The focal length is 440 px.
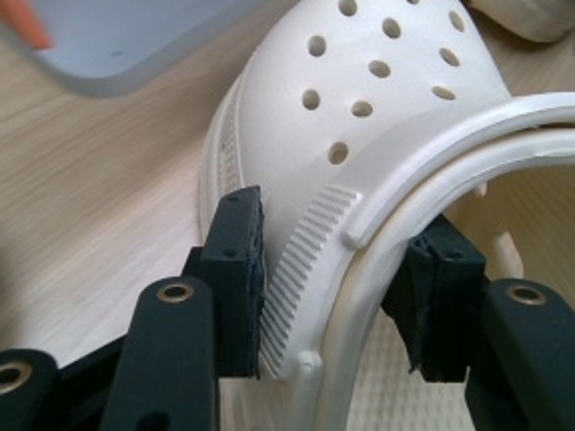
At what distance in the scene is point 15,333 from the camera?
13.6cm

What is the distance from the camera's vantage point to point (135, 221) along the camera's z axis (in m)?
0.163

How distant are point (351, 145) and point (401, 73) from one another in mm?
31

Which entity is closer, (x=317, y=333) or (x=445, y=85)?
(x=317, y=333)

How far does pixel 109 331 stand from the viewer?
0.142 meters

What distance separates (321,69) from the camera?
4.97 inches

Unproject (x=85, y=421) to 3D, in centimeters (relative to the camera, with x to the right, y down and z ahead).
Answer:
(-2.9, 2.9, 6.1)

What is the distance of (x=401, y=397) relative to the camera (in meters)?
0.141

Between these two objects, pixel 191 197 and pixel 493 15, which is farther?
pixel 493 15

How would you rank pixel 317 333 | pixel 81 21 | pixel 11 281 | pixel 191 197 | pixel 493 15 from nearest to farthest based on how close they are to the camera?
pixel 317 333
pixel 11 281
pixel 191 197
pixel 81 21
pixel 493 15

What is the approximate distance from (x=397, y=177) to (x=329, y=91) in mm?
52

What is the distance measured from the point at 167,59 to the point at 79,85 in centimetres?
4.2

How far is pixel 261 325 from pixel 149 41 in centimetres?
16.0

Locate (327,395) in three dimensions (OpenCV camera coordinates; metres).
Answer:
(0.007, 0.032, 0.078)

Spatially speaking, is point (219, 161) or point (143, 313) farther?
point (219, 161)

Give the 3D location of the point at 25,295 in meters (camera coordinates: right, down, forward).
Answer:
(-0.087, 0.027, 0.142)

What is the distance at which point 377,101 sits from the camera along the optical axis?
0.114 m

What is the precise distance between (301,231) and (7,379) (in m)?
0.052

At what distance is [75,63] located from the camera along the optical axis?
0.584 ft

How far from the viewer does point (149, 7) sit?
20.6cm

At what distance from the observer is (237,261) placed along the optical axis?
7.5 cm

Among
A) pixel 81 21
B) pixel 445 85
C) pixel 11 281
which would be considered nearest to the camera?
pixel 445 85

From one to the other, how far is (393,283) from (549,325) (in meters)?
0.030
